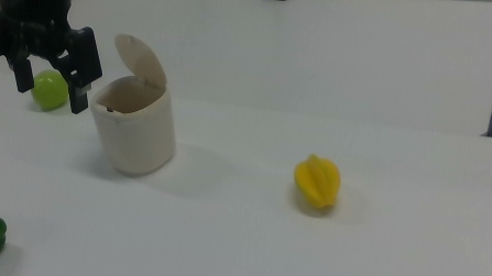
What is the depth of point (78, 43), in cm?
70.4
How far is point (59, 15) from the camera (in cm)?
71.4
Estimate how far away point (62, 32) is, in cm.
71.9
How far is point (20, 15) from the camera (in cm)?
70.0
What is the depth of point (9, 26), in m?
0.777
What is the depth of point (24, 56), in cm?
80.1
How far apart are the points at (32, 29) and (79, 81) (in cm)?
8.1
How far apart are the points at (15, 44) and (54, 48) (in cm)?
5.8
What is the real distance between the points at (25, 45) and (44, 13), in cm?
7.2
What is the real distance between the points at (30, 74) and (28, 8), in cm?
13.6
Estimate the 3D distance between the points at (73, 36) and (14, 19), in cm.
6.6
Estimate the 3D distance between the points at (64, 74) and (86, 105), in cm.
4.6
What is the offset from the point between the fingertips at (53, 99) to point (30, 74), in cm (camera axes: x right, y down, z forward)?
-3.2, -3.2, 1.8
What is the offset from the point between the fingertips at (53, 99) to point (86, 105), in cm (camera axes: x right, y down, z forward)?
4.4, 0.8, -3.4
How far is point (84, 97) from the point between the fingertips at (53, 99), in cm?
6.0
